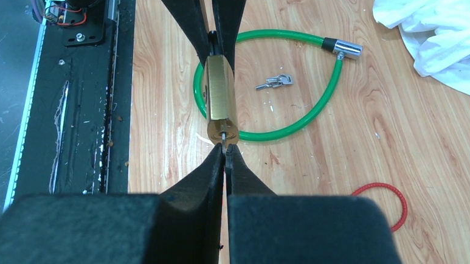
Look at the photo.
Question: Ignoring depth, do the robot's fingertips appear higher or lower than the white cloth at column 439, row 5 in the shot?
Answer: lower

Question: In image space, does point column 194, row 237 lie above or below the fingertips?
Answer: below

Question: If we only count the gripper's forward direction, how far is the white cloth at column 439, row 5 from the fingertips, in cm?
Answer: about 26.5 cm

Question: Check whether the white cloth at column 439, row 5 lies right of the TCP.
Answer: yes

